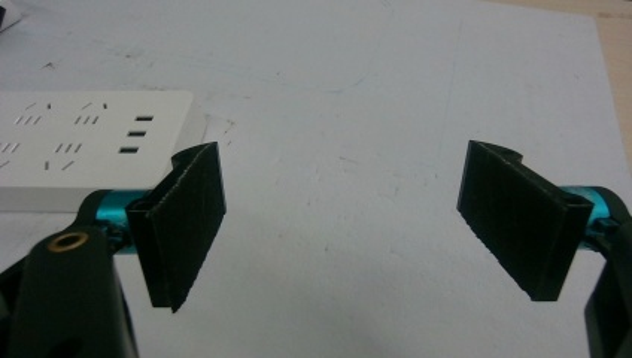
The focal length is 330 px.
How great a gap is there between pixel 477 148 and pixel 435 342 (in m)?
0.11

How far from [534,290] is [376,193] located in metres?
0.14

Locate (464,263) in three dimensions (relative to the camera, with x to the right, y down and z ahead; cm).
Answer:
(8.4, 4.8, 18.2)

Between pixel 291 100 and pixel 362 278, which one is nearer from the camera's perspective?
pixel 362 278

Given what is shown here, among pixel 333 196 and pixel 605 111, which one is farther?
pixel 605 111

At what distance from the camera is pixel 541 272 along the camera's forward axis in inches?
3.01

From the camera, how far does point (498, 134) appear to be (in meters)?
0.24

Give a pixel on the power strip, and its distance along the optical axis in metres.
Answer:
(73, 140), 0.209 metres

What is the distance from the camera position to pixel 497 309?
16.7cm

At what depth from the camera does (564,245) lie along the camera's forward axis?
0.238 feet

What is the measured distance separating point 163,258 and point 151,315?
12.6 cm

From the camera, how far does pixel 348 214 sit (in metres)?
0.20

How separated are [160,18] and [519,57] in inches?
14.67

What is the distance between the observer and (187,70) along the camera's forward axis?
0.30 m

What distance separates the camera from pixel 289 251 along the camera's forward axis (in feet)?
0.62

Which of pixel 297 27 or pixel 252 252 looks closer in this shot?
pixel 252 252

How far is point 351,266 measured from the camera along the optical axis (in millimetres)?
184

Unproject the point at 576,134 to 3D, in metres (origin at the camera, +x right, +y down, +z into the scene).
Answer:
(0.191, -0.032, 0.236)
